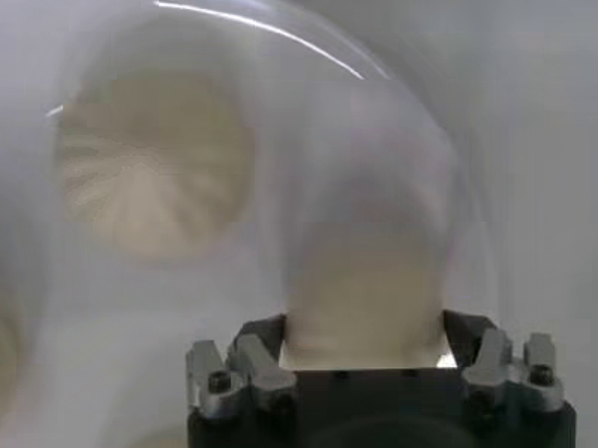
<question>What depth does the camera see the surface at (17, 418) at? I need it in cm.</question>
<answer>23.3 centimetres</answer>
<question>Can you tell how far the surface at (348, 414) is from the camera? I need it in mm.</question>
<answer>148 millimetres</answer>
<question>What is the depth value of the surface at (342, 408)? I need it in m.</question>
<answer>0.150 metres</answer>
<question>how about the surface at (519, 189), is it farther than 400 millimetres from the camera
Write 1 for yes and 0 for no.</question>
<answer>0</answer>
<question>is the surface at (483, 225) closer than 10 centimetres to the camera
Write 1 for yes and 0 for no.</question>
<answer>0</answer>
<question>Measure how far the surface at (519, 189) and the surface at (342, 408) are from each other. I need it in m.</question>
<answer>0.180 metres</answer>
